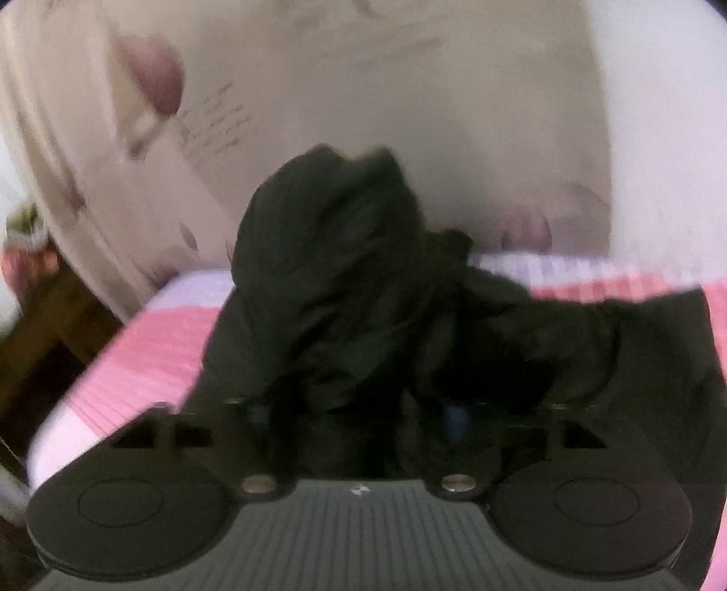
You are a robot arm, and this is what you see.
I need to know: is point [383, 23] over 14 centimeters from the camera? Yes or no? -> Yes.
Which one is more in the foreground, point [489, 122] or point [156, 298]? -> Point [489, 122].
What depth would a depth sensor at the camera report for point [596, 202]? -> Around 26 centimeters.
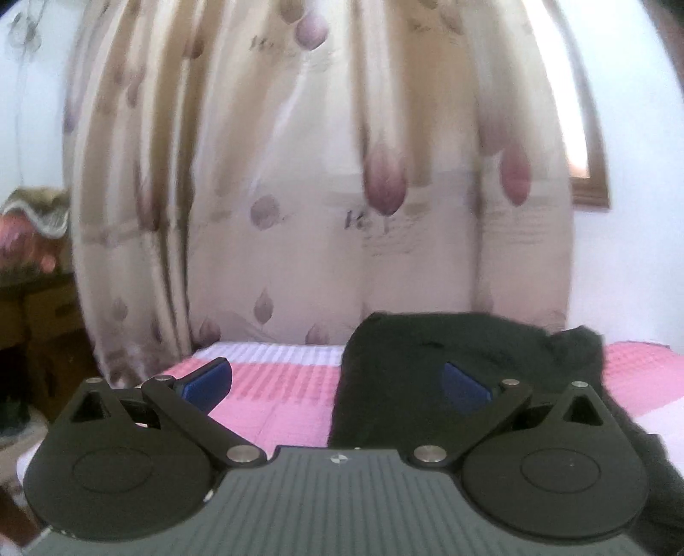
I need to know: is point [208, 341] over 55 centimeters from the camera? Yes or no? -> Yes.
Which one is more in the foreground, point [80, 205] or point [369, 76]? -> Point [369, 76].
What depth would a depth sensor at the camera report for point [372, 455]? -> Around 6 centimeters.
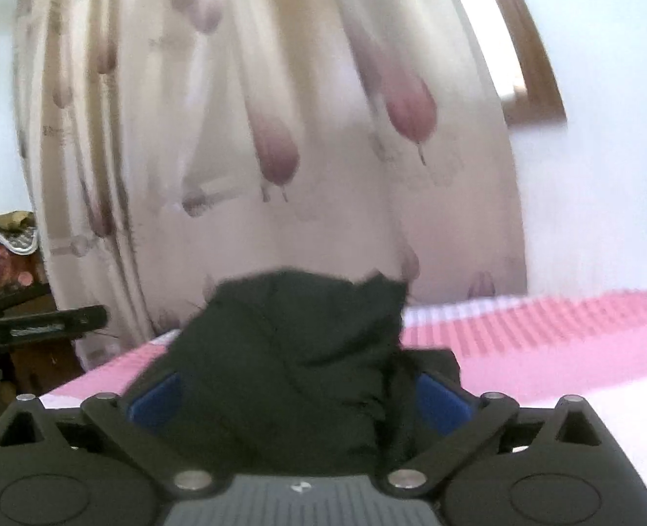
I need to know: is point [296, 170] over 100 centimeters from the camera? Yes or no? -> No.
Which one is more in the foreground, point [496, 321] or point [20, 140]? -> Point [496, 321].
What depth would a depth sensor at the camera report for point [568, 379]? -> Around 31 centimeters.
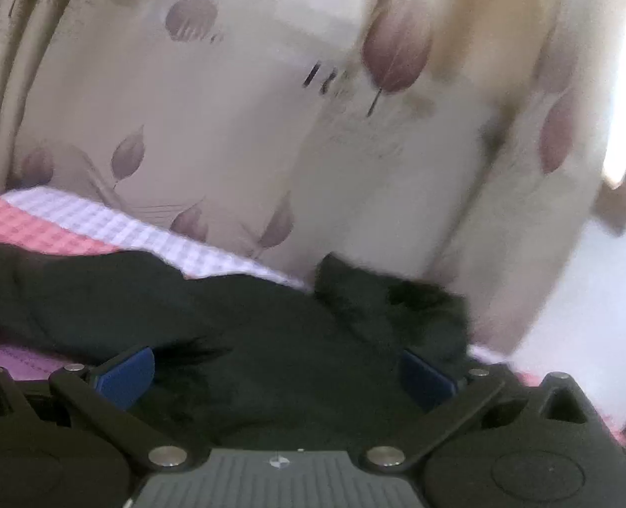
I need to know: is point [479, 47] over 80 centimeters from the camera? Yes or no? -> No.
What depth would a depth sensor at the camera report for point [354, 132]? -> Around 44 centimeters.
